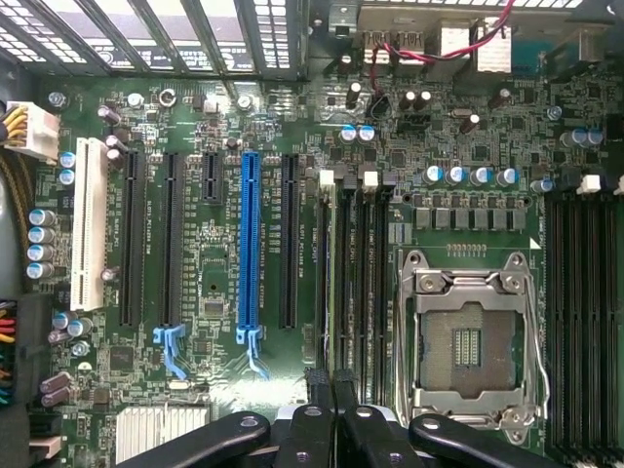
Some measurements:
**Question:** How far from the camera would you say pixel (416, 17) is?
a) 180 mm
b) 377 mm
c) 86 mm
d) 41 mm
**Answer:** a)

**Question:** Which one is more distant from the lens: pixel (94, 27) or pixel (450, 406)?
a) pixel (94, 27)
b) pixel (450, 406)
**Answer:** b)

**Question:** Measure how far pixel (61, 354) and pixel (94, 27) are from each other.
a) 86 mm
b) 25 mm
c) 47 mm
d) 160 mm
**Answer:** d)

**Question:** Give me the direct distance from pixel (416, 17) to pixel (563, 214).
a) 129 mm
b) 66 mm
c) 34 mm
d) 17 mm
**Answer:** a)

**Question:** Tell me the distance from the camera to pixel (563, 214).
a) 100 mm
b) 206 mm
c) 49 mm
**Answer:** b)

**Question:** Would pixel (102, 300) be more than 300 mm from the camera in this shot?
a) No
b) Yes
**Answer:** a)

